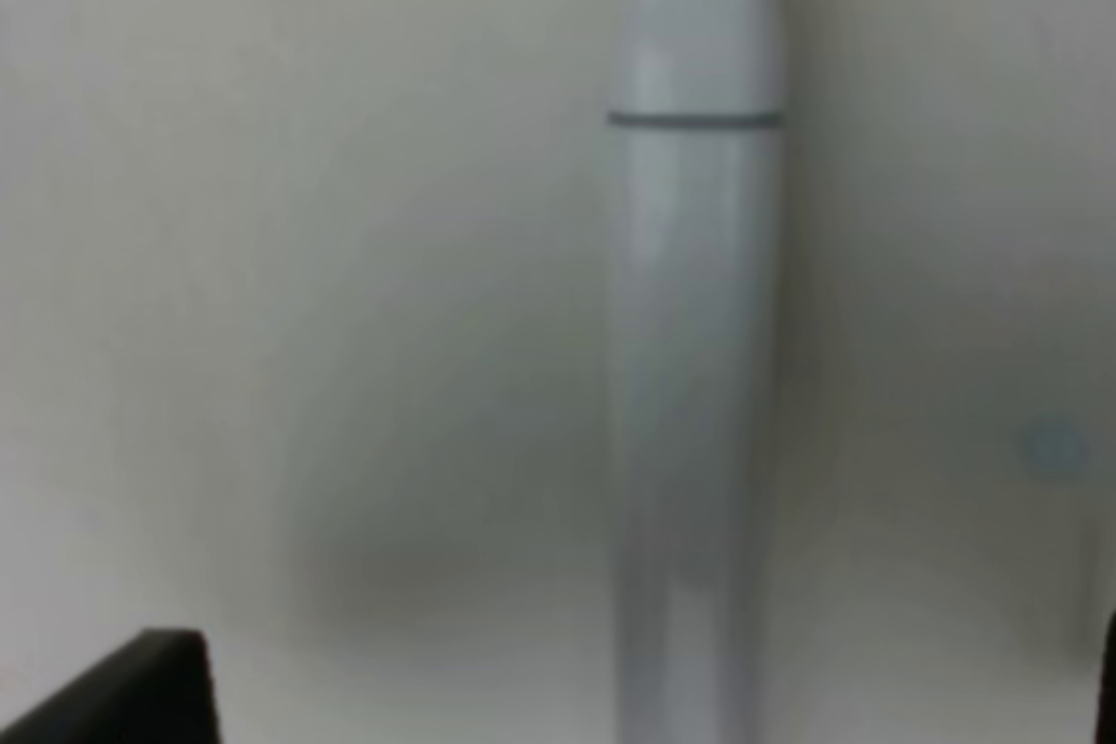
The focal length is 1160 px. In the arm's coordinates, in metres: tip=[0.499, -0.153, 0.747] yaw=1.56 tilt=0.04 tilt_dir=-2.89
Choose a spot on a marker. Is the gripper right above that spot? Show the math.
Marker: pixel (693, 397)
Where the gripper would land: (664, 656)
Offset right in the image ≈ 0.003 m
Offset up in the image ≈ 0.029 m
Image right, in the arm's axes = (cos(yaw), sin(yaw)) = (cos(1.56), sin(1.56)) = (0.011, 1.000)
Image up, in the arm's axes = (-sin(yaw), cos(yaw)) = (-1.000, 0.011)
Move = offset right × image right + offset up × image up = 0.003 × (0.011, 1.000) + 0.029 × (-1.000, 0.011) = (-0.029, 0.003) m
Goal = tip + move = (0.499, -0.153) + (-0.029, 0.003) = (0.470, -0.150) m
Length of the move = √((-0.029)² + 0.003²) = 0.029 m
Lined up (within 0.02 m)? 0.029 ≥ 0.02, so no
